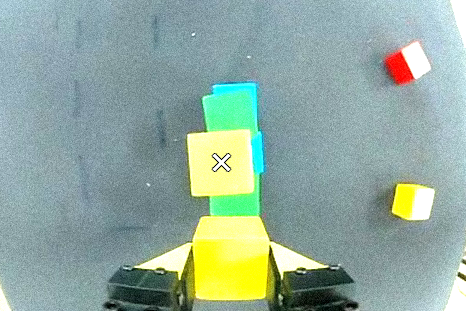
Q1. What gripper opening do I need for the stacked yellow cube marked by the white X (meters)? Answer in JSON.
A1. {"result_m": 0.030}

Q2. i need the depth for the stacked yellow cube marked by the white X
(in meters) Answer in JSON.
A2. {"result_m": 0.120}

